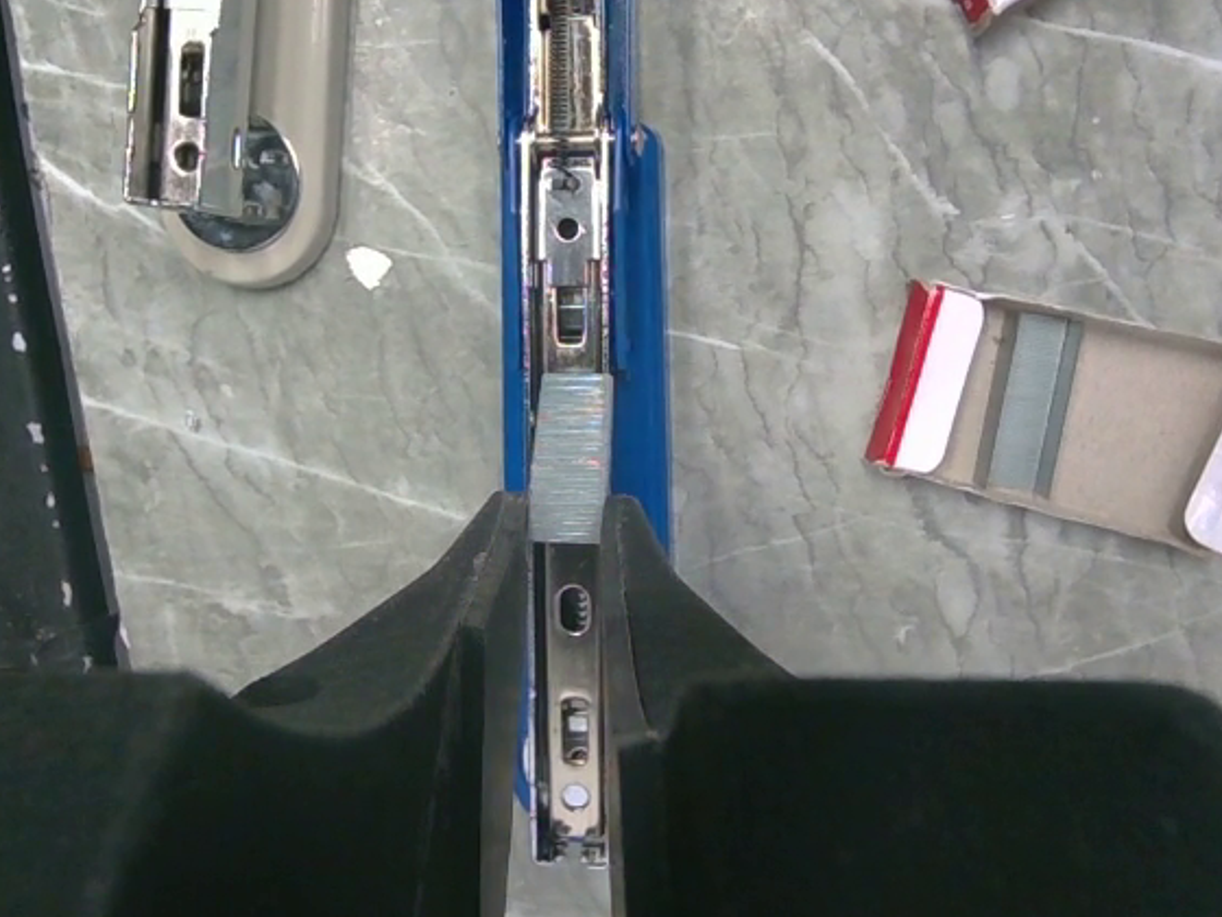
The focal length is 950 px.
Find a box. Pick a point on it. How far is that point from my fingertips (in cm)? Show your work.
Where the fingertips would meet: pixel (563, 518), depth ≈ 14.9 cm
Box: pixel (1100, 420), depth ≈ 18.8 cm
Forward = object depth − fingertip depth = 18.8 − 14.9 = 3.9 cm
Right of the fingertips ≈ 10.6 cm
Down from the fingertips ≈ -1.5 cm
Straight-line distance = √(forward² + right² + down²) = √(3.9² + 10.6² + (-1.5)²) = 11.4 cm
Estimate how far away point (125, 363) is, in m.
0.212
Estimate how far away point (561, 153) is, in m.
0.170
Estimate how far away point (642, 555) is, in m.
0.114
